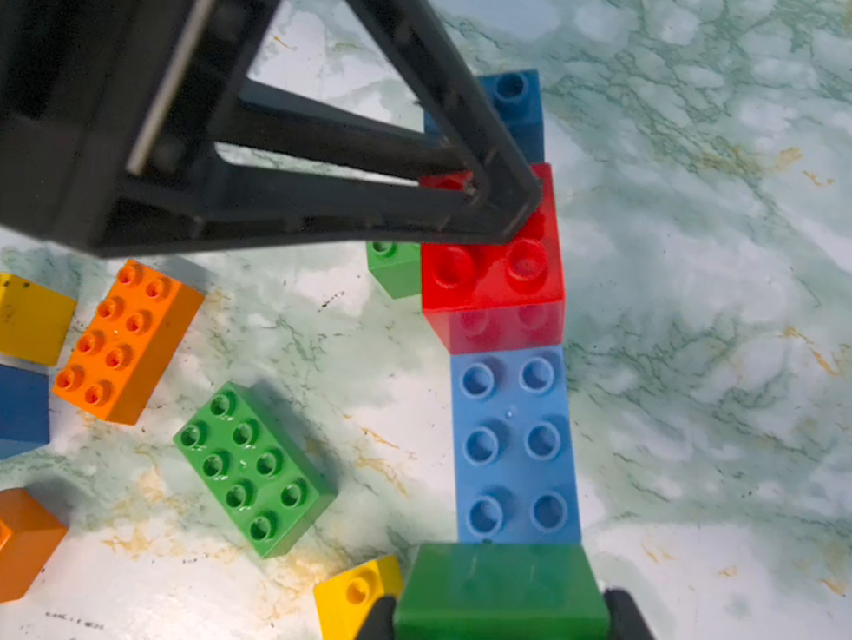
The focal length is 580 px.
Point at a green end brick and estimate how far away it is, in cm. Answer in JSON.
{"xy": [274, 494], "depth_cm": 22.8}
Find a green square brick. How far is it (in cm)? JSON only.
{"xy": [402, 273], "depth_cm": 24.2}
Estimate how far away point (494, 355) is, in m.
0.140
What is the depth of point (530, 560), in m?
0.104
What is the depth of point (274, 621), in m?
0.232
